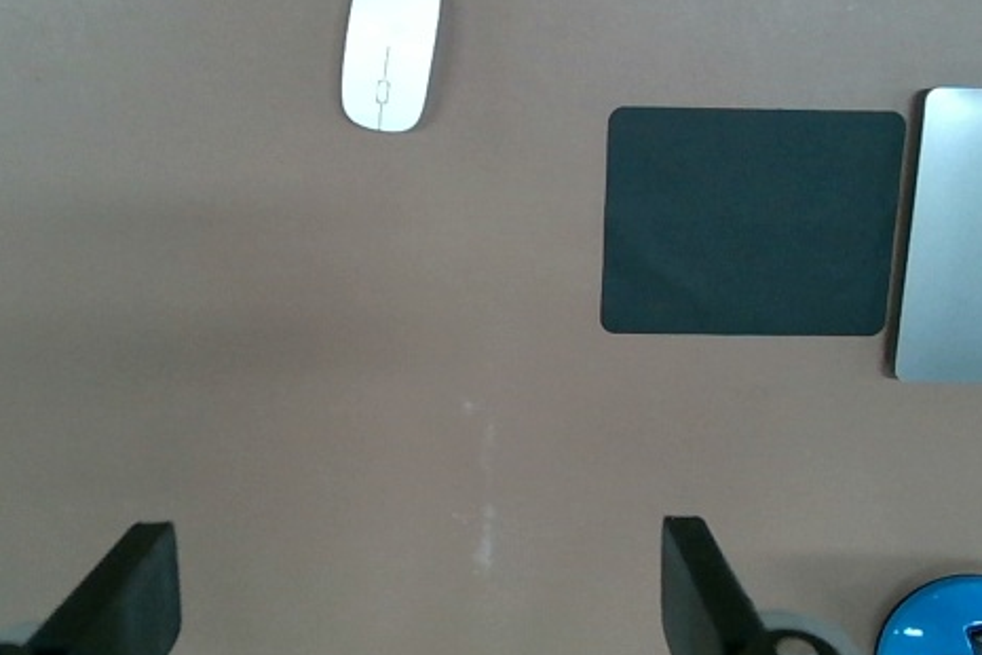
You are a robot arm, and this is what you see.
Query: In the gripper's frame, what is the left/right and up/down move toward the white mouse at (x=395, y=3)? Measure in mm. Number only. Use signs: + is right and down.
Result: -43, -175
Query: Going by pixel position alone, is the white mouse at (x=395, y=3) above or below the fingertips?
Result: above
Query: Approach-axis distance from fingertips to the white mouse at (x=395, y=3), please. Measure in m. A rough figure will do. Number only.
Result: 0.39
